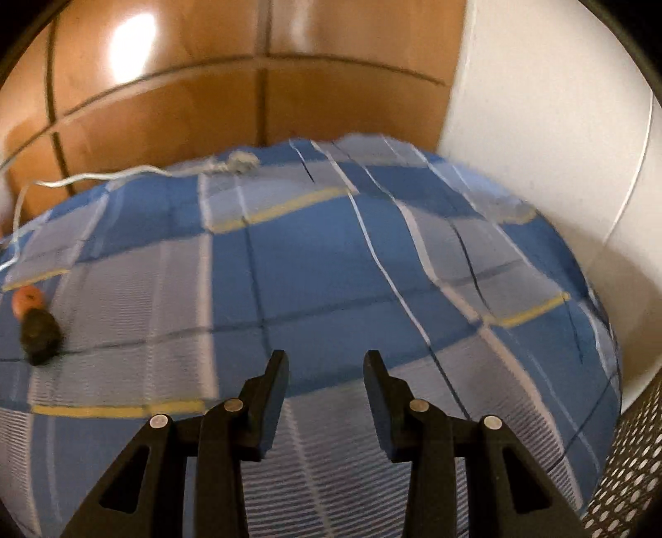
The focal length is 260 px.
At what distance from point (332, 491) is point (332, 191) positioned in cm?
22.2

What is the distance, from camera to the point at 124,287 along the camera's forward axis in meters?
0.161

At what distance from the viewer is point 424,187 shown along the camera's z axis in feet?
1.029

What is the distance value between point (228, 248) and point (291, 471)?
6.65 inches

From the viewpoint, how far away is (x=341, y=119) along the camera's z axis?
38.5cm

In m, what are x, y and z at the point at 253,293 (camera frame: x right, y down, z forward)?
(-0.050, 0.003, 0.170)

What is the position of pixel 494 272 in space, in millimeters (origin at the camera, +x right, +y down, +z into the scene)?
(147, -15, 186)

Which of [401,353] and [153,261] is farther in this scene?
[153,261]

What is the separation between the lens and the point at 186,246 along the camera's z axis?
0.197 meters

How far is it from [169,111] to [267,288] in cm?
36.0

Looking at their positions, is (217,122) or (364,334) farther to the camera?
(217,122)

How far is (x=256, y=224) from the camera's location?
0.217 m

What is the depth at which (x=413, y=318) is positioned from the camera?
16.6 cm

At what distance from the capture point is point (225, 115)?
31.6cm

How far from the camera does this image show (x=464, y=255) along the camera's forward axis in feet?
0.637

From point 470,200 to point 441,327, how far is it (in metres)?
0.258

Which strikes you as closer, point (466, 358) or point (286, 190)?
point (466, 358)
